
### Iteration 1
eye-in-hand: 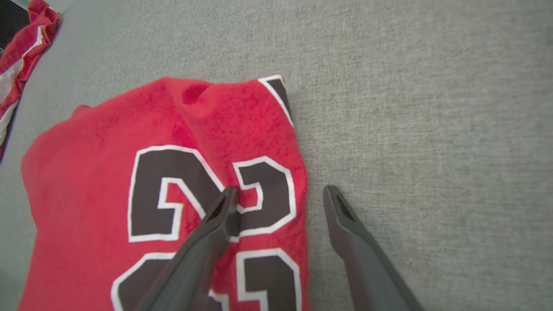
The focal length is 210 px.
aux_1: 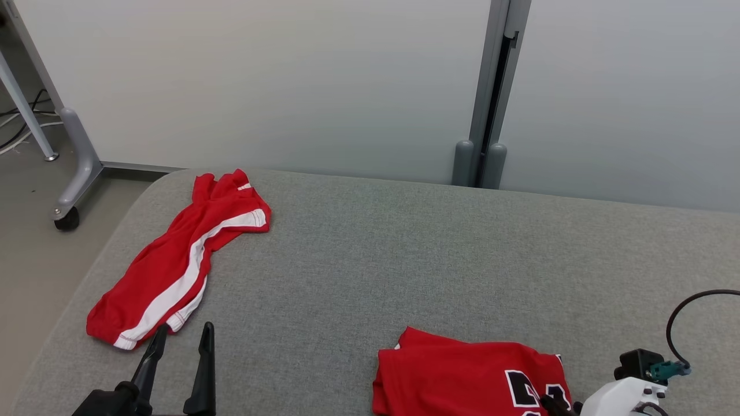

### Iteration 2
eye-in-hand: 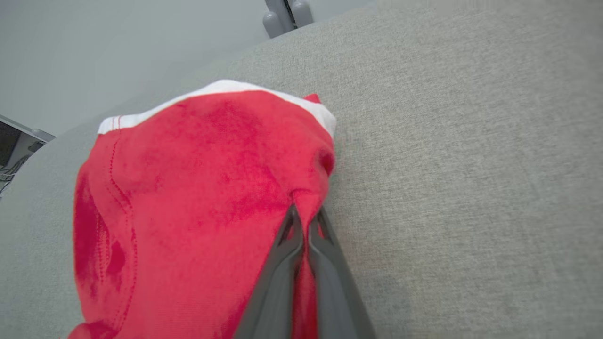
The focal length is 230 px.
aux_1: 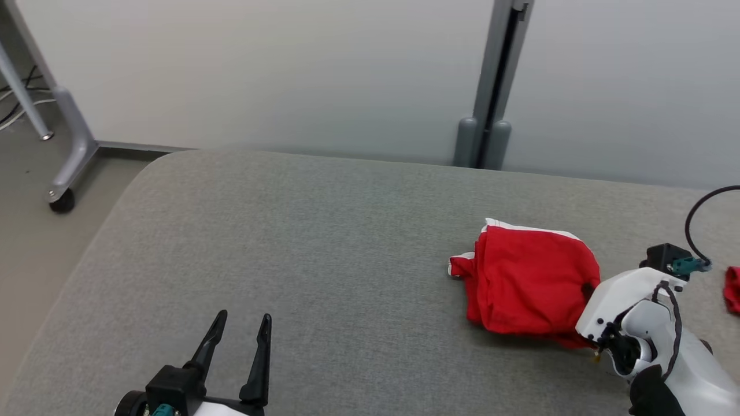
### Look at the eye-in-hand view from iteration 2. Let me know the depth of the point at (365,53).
It's 7.7 inches away.

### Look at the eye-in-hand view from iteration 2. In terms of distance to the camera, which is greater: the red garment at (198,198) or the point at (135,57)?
The point at (135,57), it's more distant.

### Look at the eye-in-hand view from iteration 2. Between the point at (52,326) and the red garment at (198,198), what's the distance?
8.9 inches or so.

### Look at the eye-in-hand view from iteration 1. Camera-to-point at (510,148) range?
The camera is 2.8 inches from the point at (510,148).

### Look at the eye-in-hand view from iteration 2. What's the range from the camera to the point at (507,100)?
Close to 5.4 inches.

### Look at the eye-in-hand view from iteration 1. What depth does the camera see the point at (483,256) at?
Close to 2.8 inches.

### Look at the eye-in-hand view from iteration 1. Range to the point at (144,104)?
The point at (144,104) sits about 4.5 inches away.

